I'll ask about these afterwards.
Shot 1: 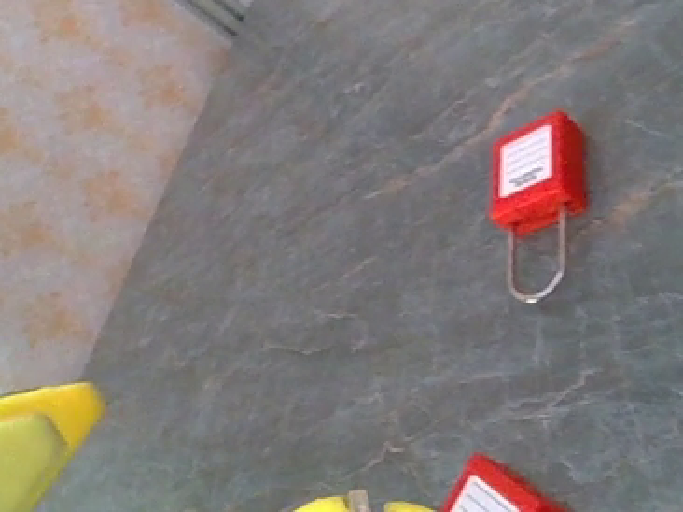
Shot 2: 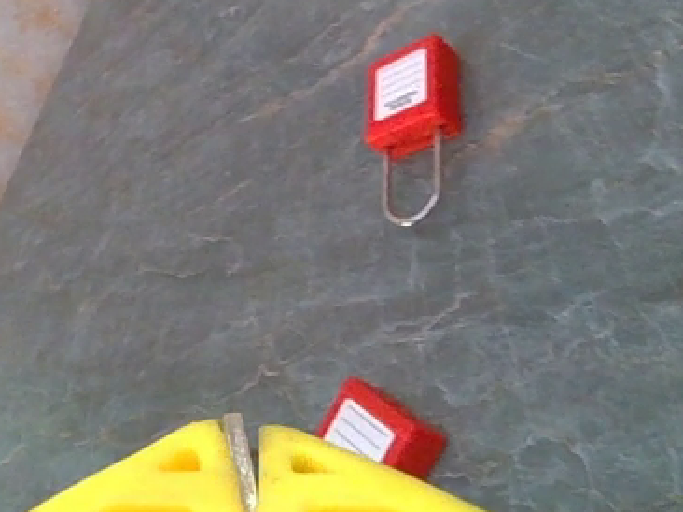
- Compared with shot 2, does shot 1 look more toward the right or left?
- left
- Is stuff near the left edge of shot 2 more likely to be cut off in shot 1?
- no
